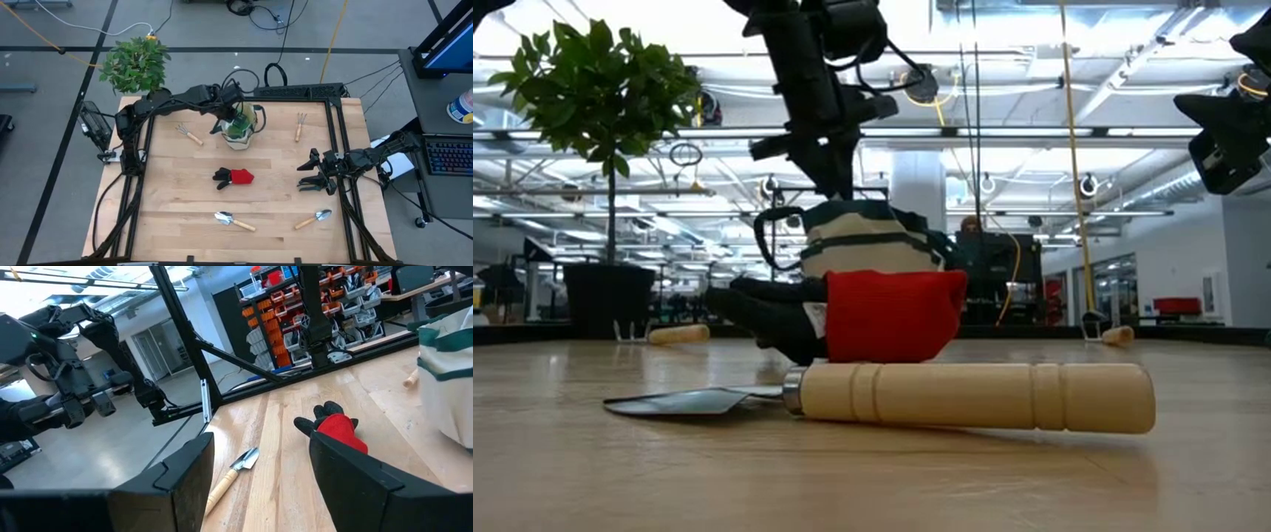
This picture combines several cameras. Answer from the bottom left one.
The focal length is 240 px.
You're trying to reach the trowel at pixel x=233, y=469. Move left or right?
Left.
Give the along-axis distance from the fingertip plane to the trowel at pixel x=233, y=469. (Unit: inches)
Approximately 10.1 in.
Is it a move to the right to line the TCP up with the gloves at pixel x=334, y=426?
Yes.
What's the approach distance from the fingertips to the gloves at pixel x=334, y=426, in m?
Approximately 0.195 m.
